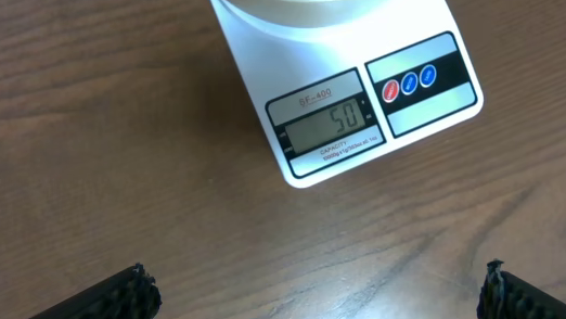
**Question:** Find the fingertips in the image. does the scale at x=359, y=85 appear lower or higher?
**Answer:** higher

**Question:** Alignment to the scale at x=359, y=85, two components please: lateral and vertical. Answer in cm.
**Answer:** right 2.7; up 1.7

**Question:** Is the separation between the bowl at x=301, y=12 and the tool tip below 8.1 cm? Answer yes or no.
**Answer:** no

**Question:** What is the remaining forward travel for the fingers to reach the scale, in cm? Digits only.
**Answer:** 16.6

